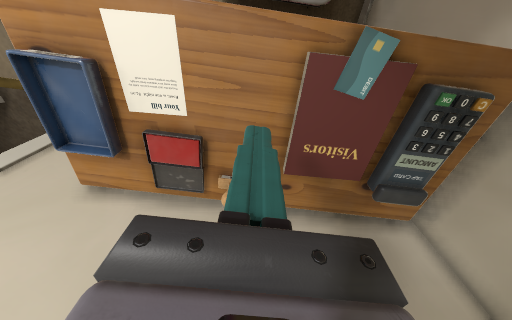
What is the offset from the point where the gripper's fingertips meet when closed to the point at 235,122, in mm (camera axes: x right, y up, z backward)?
(-39, 48, -186)

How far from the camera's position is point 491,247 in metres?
0.35

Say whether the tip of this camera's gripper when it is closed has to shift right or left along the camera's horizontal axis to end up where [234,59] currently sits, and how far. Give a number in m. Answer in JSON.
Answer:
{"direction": "left", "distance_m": 0.035}

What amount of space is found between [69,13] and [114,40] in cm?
6.2

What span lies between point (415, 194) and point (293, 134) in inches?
10.65

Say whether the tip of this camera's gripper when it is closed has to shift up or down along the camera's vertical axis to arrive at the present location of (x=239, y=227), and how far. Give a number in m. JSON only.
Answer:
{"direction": "down", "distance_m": 0.044}

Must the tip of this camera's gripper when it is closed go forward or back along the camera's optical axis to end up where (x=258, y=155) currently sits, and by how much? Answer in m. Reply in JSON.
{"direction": "back", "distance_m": 0.045}

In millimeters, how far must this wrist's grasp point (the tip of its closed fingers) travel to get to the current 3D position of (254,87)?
182

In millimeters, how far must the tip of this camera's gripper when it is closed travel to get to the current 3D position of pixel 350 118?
228

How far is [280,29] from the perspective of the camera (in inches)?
10.80

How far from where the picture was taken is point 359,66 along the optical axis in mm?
279

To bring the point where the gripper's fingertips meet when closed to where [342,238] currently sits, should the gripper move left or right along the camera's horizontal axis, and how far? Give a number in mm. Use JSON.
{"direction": "right", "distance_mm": 28}

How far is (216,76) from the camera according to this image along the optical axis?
311 millimetres

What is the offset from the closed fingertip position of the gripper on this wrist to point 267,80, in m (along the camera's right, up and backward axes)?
(0.018, 0.109, -0.145)

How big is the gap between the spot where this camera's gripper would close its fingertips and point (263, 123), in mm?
192

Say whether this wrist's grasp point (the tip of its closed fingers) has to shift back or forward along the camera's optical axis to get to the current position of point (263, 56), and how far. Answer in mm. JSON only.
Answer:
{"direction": "forward", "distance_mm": 127}

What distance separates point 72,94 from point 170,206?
11.04 inches

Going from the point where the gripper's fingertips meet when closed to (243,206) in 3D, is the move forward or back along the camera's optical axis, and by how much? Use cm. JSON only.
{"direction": "back", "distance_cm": 8.4}

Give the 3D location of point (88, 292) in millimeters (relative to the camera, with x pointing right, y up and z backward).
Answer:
(-38, -30, -42)

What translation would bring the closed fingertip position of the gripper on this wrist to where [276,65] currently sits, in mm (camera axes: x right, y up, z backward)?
(31, 127, -133)
